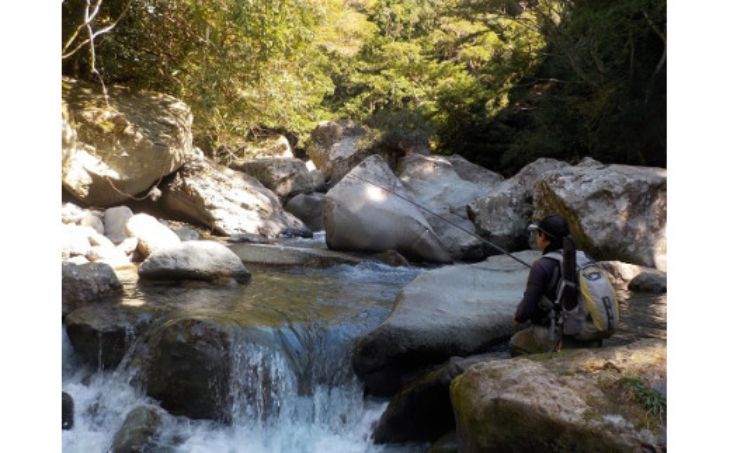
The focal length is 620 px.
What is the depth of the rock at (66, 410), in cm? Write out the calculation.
Edges: (67, 393), (67, 429)
True size ≈ 26.6 cm
Size in pixels = 429 − 393 = 36 px
Distance from the camera = focal length × true size / size in pixels = 620 × 26.6 / 36 = 458.1 cm
